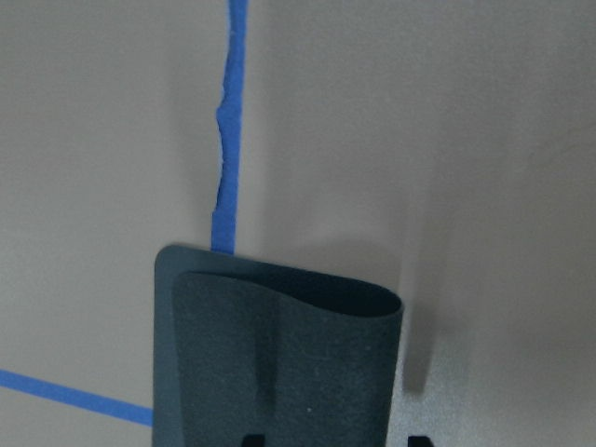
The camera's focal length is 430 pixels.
Measured from the camera, the spot at pixel (486,330) is 15.6 cm away.
Comparing the spot at pixel (280,387) with the spot at pixel (559,40), the object at greater depth is the spot at pixel (280,387).
The depth of the spot at pixel (168,165) is 16.9 cm.
